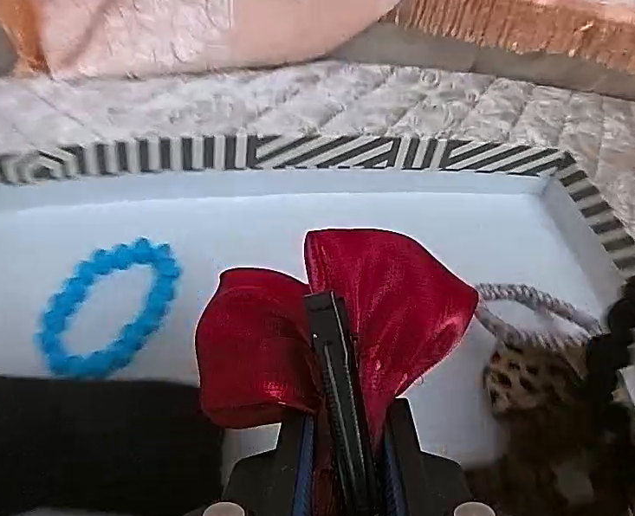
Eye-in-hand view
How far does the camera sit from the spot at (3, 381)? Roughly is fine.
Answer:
I'd estimate 14 centimeters.
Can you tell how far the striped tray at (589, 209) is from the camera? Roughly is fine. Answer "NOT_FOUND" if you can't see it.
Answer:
Its depth is about 27 centimeters.
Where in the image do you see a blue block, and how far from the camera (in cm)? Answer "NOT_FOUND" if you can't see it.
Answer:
NOT_FOUND
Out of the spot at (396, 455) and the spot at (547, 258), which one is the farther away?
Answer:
It would be the spot at (547, 258).
